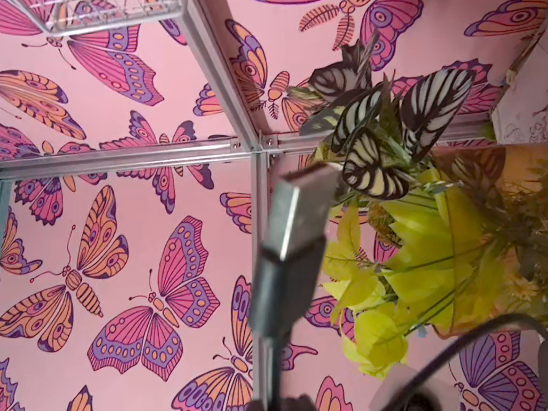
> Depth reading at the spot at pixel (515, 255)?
32.1 cm
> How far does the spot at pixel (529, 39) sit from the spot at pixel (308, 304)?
60.2 cm
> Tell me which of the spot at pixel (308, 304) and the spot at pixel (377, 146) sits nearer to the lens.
The spot at pixel (308, 304)
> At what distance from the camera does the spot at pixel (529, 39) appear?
53.6 cm
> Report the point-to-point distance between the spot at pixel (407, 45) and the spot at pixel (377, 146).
32.4 cm
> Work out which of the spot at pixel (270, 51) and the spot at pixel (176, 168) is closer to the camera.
The spot at pixel (270, 51)
